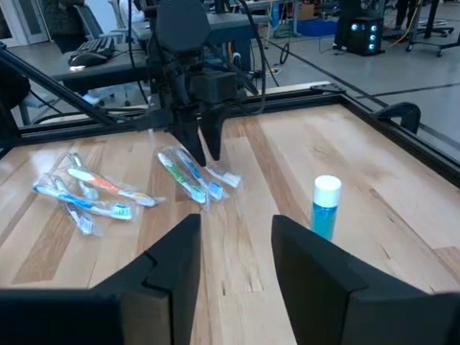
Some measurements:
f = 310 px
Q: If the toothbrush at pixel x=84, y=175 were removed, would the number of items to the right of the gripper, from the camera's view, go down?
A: no
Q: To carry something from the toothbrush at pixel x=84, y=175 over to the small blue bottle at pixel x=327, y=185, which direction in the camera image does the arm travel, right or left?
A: right
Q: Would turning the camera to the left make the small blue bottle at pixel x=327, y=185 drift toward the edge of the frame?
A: yes
